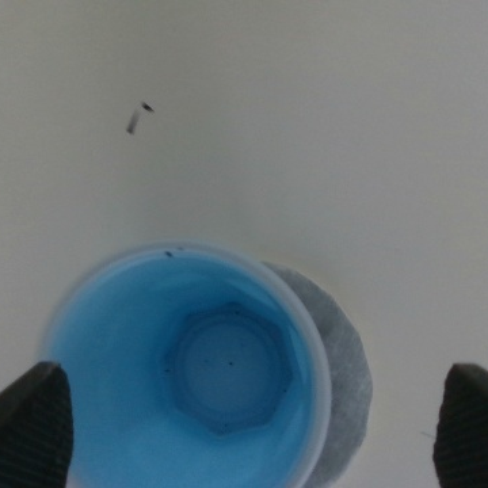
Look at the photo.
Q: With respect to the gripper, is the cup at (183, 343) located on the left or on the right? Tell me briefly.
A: To bring the tool in line with the cup at (183, 343), nudge it left.
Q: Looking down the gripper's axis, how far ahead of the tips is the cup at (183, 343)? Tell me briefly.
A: The gripper's remaining advance to be level with the cup at (183, 343) is 0.089 m.
